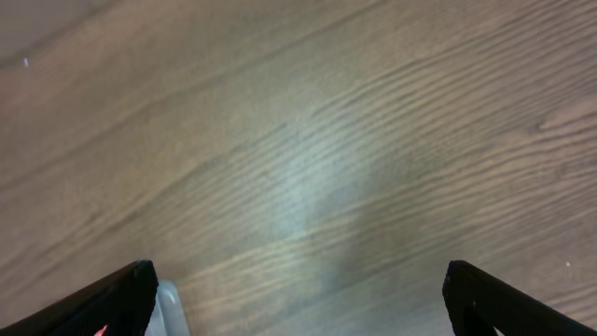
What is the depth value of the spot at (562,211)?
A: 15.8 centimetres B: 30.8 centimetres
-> B
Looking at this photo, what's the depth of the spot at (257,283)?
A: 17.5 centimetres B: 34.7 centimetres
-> B
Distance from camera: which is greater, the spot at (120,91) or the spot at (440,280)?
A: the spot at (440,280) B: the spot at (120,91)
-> B
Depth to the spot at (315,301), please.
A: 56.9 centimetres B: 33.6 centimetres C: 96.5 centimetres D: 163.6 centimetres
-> B
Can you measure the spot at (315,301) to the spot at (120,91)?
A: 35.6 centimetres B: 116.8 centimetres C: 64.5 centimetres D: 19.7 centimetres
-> A
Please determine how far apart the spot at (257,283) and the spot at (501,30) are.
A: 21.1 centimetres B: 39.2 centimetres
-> B
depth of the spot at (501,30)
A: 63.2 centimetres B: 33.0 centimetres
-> B
